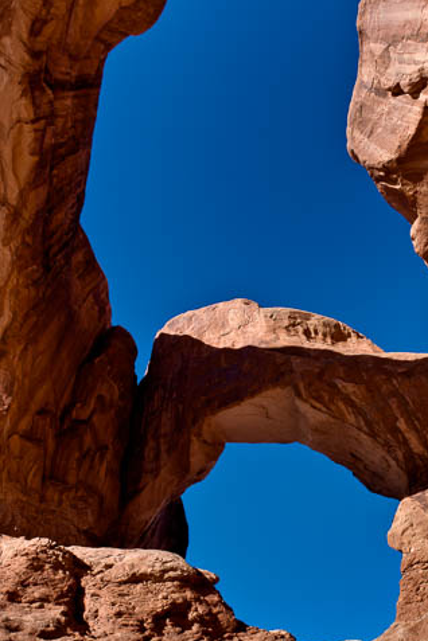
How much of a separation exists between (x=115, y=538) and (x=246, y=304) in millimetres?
5535

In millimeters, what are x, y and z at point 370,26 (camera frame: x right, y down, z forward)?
(2544, -4763, 13893)

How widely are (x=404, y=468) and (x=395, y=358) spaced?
2.19 metres

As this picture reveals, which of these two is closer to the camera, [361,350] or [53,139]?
[53,139]

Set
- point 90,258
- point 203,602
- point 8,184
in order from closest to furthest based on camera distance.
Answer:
1. point 203,602
2. point 8,184
3. point 90,258

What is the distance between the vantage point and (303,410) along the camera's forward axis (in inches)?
535

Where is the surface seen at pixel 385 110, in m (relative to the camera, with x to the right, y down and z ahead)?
(2.79, -3.40, 13.87)

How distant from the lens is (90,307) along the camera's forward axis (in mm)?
14374

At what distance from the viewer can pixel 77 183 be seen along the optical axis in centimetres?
1293

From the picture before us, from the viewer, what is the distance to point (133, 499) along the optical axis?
13.9 m

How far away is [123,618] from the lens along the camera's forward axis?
9.25 meters

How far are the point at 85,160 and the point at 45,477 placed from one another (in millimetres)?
4711

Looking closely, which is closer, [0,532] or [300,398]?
[0,532]

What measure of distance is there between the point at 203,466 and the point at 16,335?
431 cm

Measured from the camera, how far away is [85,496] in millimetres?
13021

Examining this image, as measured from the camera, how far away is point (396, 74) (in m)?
13.3

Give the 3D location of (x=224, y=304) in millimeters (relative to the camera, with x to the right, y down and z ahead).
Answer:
(208, -315, 17075)

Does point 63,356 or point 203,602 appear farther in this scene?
point 63,356

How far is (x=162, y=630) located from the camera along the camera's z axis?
932 centimetres

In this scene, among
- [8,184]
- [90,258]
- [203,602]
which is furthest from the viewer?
[90,258]

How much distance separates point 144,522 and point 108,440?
1457 millimetres

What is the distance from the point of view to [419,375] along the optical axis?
1289 cm

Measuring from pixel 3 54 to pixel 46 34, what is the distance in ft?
1.97
